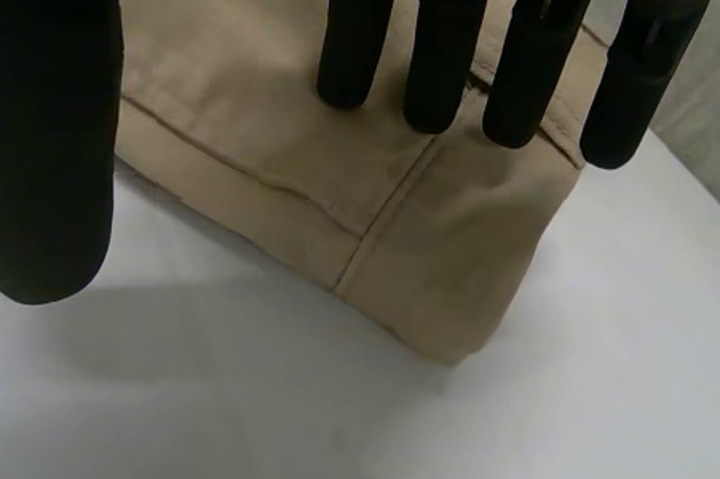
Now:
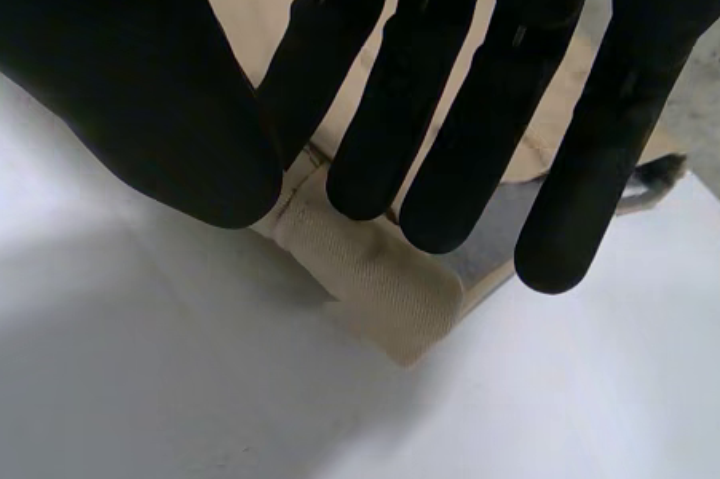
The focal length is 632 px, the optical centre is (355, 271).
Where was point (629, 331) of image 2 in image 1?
out of view
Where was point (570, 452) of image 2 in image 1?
out of view
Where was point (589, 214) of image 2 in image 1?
moved
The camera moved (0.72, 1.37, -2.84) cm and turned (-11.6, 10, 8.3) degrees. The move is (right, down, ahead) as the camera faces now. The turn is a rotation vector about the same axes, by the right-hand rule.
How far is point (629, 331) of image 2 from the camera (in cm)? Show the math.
In image 1: out of view, so can't triangulate
Depth ≈ 27.7 cm
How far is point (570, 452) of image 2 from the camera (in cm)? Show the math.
In image 1: out of view, so can't triangulate
Depth ≈ 20.2 cm
